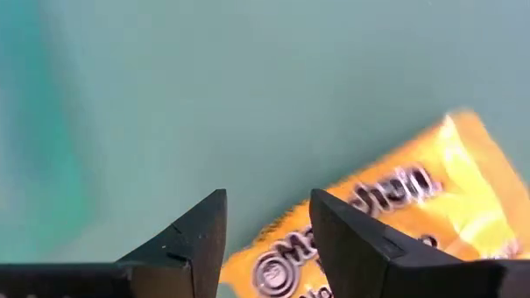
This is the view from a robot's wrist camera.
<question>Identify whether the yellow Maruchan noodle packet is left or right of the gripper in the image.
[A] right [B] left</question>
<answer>[A] right</answer>
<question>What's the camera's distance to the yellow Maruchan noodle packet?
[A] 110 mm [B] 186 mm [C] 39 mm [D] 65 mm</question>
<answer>[A] 110 mm</answer>
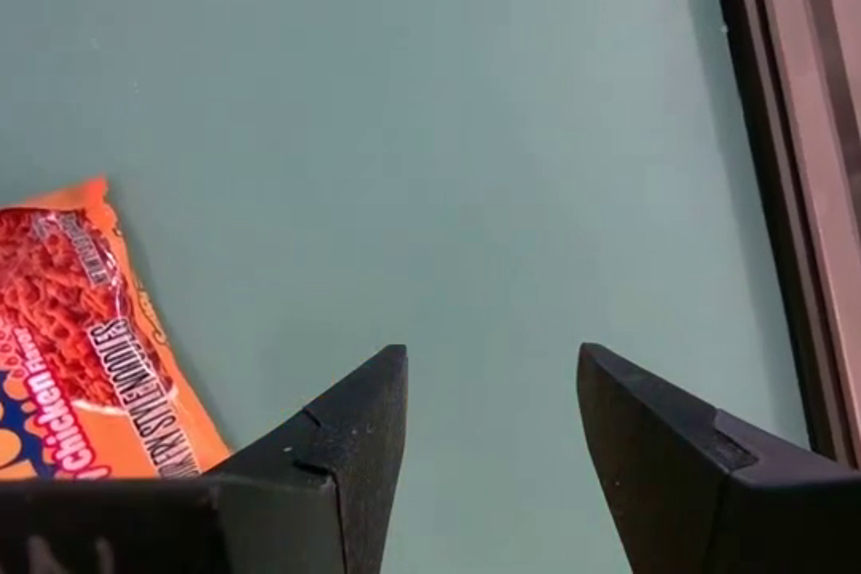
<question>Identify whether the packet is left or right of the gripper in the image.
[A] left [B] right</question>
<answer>[A] left</answer>
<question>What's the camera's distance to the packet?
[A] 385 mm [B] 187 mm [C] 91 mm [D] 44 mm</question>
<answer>[B] 187 mm</answer>
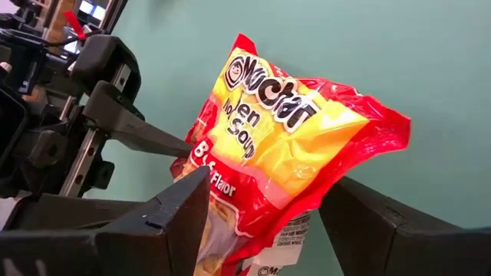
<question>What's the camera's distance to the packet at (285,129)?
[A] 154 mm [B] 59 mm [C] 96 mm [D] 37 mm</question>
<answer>[C] 96 mm</answer>
